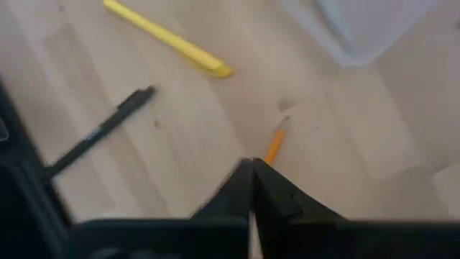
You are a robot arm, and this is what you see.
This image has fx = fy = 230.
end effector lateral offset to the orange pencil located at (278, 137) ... Right by 3.5 cm
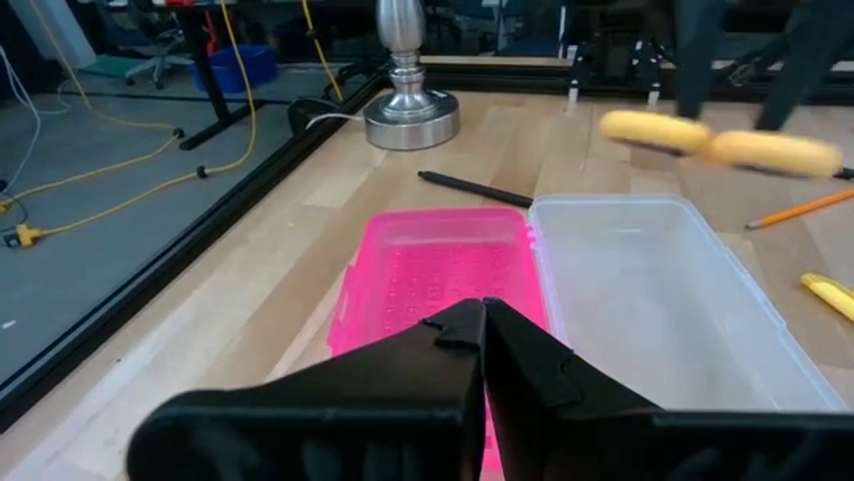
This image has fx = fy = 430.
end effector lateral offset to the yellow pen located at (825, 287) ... Right by 27.3 cm
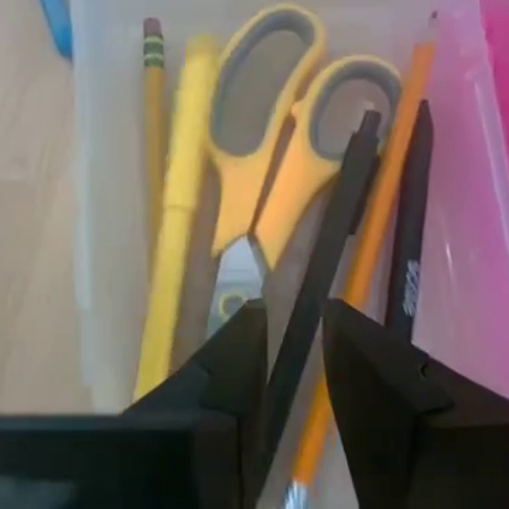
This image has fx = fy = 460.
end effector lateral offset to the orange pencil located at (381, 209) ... Right by 3.4 cm
